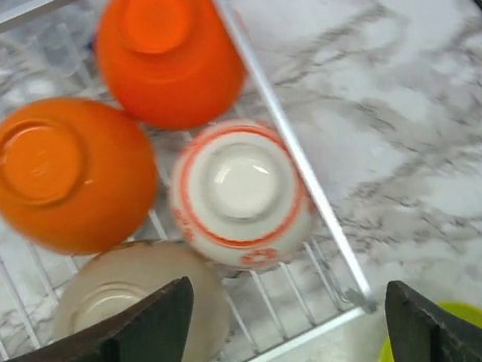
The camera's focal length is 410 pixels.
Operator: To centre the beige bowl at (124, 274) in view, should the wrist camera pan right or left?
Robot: left
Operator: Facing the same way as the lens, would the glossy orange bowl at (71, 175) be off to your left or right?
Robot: left
